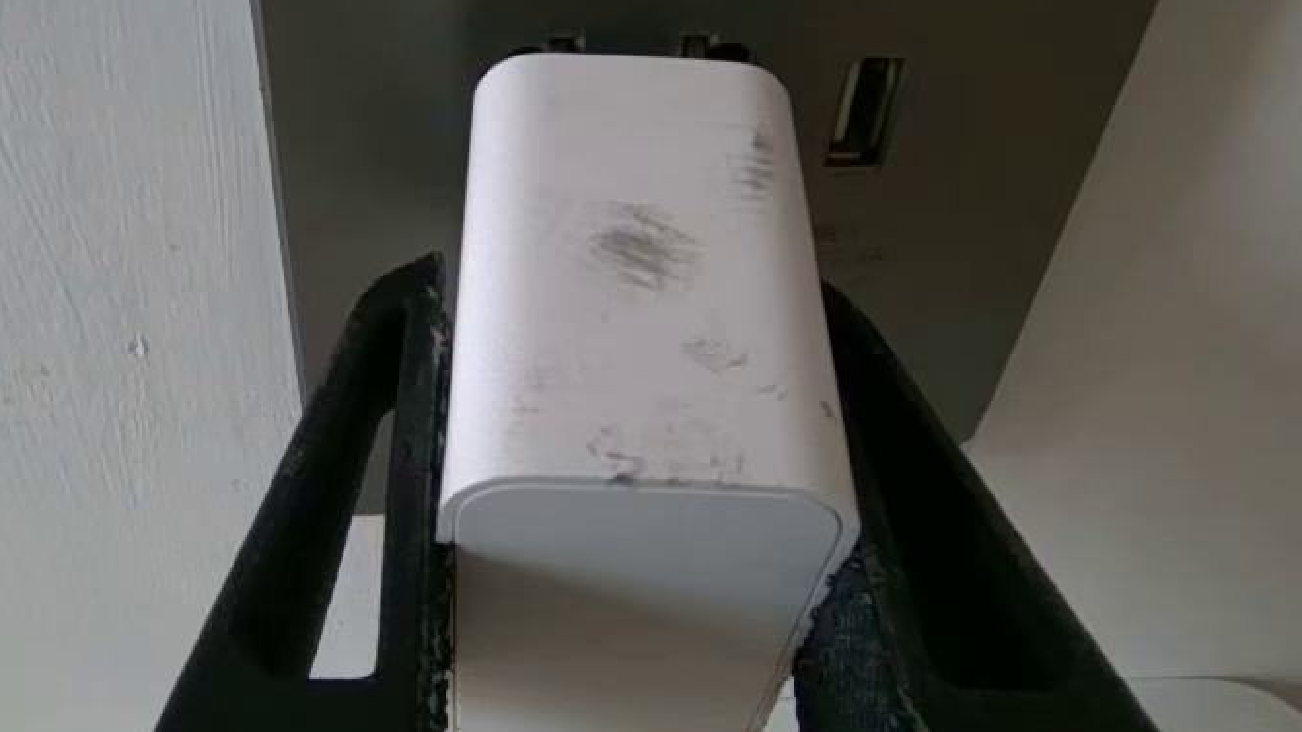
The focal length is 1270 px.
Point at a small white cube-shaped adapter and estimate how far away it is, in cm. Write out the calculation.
Location: (643, 458)
Edge pixels: (449, 412), (844, 432)
Span in the image = sqrt((844 - 449)**2 + (432 - 412)**2) = 396 px
Real span ~ 2.8 cm
Distance = focal length * real span / span in the image = 1270 * 2.8 / 396 = 9.0 cm
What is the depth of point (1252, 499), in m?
0.201
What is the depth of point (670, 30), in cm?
12.0
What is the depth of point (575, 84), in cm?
10.9
